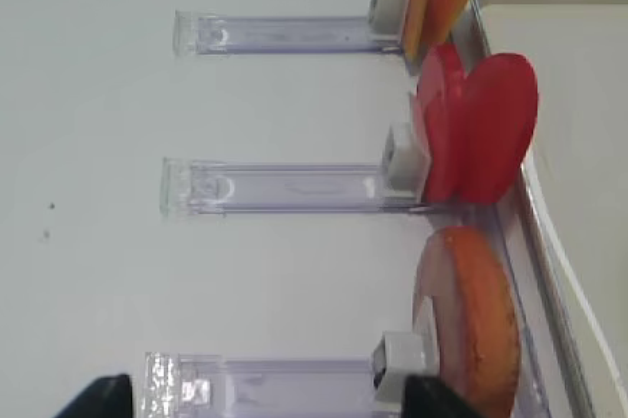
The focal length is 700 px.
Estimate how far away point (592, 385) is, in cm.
33.7
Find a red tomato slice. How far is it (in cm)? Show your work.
Location: (502, 92)
Edges: (494, 201), (503, 54)
Size in pixels = sqrt((503 - 494)**2 + (201 - 54)**2) = 147 px
Real size ~ 7.1 cm
Distance from the camera = focal length * real size / size in pixels = 700 * 7.1 / 147 = 33.8 cm
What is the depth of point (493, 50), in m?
0.476
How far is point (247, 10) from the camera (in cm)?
50.2
